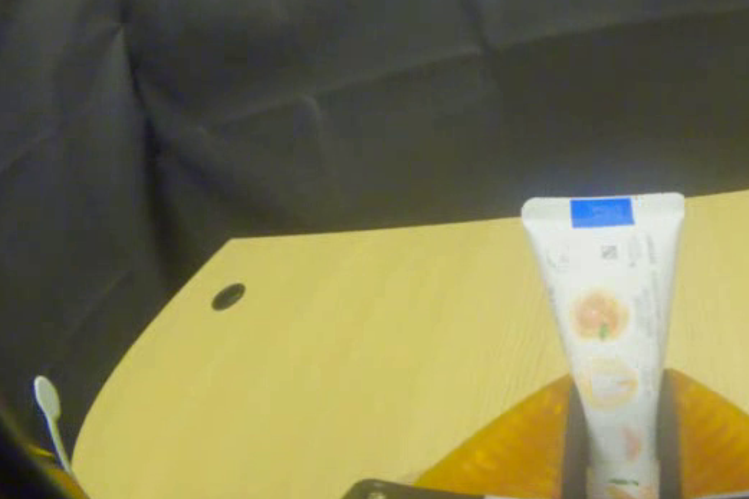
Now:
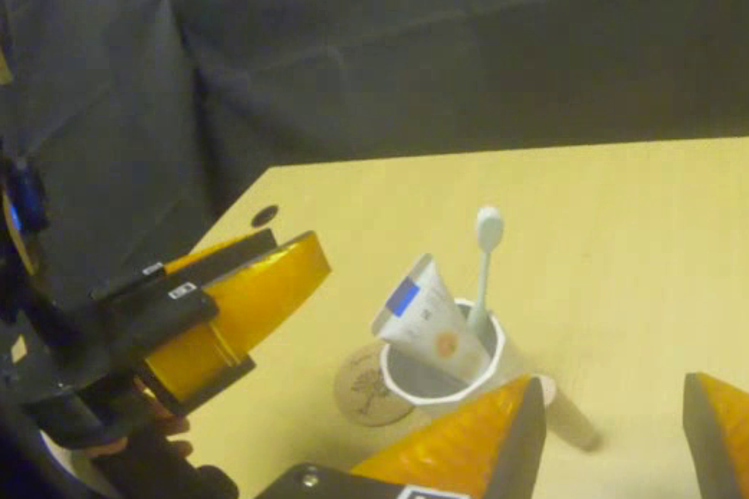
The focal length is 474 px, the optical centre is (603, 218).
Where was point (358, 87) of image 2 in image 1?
[338, 141]
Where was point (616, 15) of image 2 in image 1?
[665, 46]
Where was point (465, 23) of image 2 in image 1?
[477, 59]
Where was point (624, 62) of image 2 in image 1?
[674, 101]
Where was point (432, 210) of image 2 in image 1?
[459, 288]
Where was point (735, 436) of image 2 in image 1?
on the gripper
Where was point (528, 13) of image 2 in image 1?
[558, 45]
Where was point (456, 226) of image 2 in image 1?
[501, 307]
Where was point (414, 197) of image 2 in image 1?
[429, 272]
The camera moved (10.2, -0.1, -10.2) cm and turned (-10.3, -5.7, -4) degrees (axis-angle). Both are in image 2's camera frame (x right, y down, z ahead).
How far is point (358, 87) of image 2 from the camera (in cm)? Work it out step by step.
In image 1: (338, 141)
Lens distortion: too large to triangulate
Depth ≈ 64.6 cm
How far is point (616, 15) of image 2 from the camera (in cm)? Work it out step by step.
In image 1: (665, 46)
Lens distortion: too large to triangulate
Depth ≈ 48.3 cm
